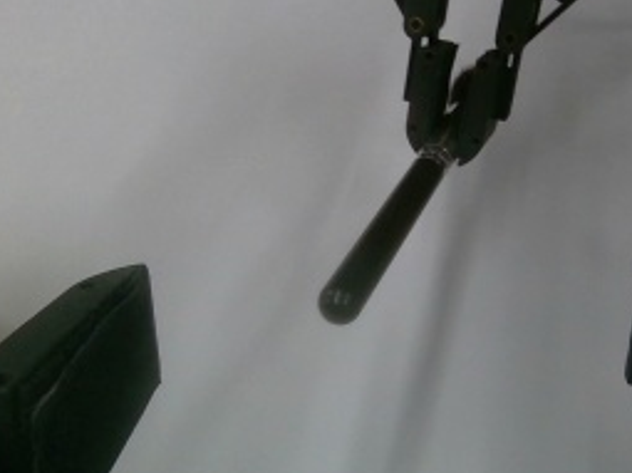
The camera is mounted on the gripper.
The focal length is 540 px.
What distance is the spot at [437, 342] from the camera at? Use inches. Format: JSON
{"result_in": 9.2}

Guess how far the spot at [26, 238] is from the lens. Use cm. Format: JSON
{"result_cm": 27.8}

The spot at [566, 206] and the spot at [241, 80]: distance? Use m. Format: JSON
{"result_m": 0.207}

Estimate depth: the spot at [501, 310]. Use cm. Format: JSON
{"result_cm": 24.0}

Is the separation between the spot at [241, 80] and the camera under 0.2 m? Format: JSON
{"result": false}

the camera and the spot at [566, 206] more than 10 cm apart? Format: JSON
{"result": true}

